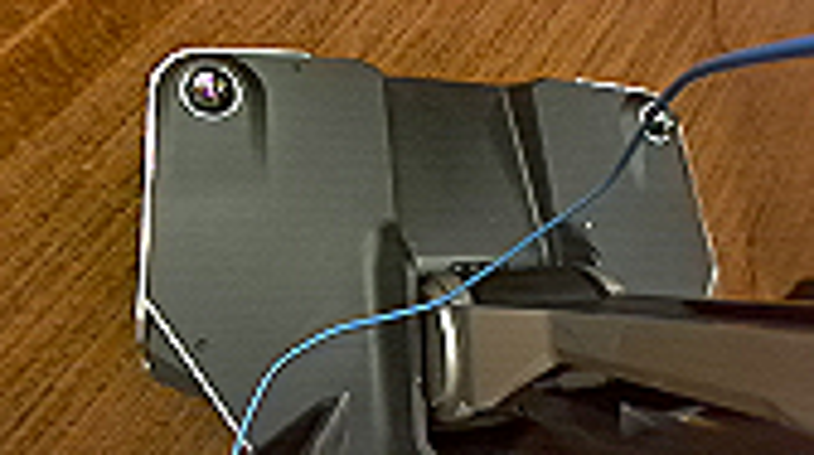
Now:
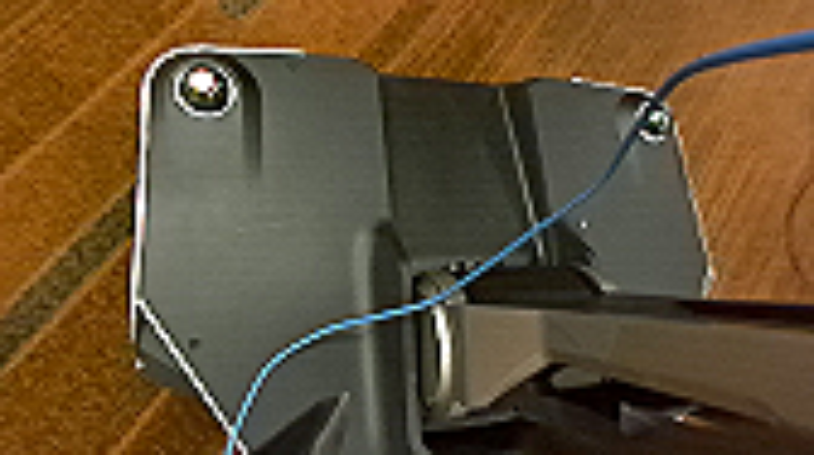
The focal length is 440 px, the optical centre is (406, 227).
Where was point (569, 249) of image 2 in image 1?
[574, 248]
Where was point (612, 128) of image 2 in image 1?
[617, 128]
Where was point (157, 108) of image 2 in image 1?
[162, 112]
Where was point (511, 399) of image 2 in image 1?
[517, 399]
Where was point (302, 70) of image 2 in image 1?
[307, 70]
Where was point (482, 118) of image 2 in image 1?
[486, 119]
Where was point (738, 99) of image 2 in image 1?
[742, 98]
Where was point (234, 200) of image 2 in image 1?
[241, 202]
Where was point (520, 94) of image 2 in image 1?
[525, 95]
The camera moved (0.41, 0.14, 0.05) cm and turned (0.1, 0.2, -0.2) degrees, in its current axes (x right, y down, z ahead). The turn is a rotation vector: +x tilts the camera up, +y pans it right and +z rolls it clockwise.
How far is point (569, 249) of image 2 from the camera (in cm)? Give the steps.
Match in image 1: (574, 248)
Lens distortion: small
Corrected for the turn = (574, 248) rotated by (-0.1, -0.2, 0.2) degrees = (572, 249)
Parallax in x = 572 - 569 = 3 px, too small to triangulate
Depth by eye: about 49.7 cm
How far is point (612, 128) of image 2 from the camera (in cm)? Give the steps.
Match in image 1: (617, 128)
Lens distortion: small
Corrected for the turn = (617, 128) rotated by (-0.1, -0.2, 0.2) degrees = (615, 130)
Parallax in x = 615 - 612 = 3 px, too small to triangulate
Depth by eye: about 56.7 cm
